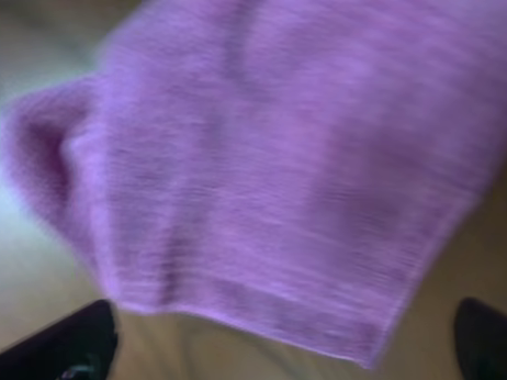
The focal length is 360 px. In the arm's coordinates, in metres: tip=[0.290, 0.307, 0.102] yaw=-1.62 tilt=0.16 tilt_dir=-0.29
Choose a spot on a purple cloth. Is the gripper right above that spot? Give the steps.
Purple cloth: pixel (293, 191)
Going straight down, the gripper lands at: (272, 204)
Error right in the image ≈ 0.012 m
Error up in the image ≈ 0.007 m
Image right, in the arm's axes = (cos(yaw), sin(yaw)) = (cos(-1.62), sin(-1.62)) = (-0.049, -0.999)
Image up, in the arm's axes = (-sin(yaw), cos(yaw)) = (0.999, -0.049)
Move = error right × image right + error up × image up = 0.012 × (-0.049, -0.999) + 0.007 × (0.999, -0.049) = (0.006, -0.012) m
Goal = tip + move = (0.290, 0.307) + (0.006, -0.012) = (0.296, 0.295) m
Distance to move = √(0.006² + (-0.012)²) = 0.013 m
Lined up (within 0.02 m)? 0.013 < 0.02, so yes
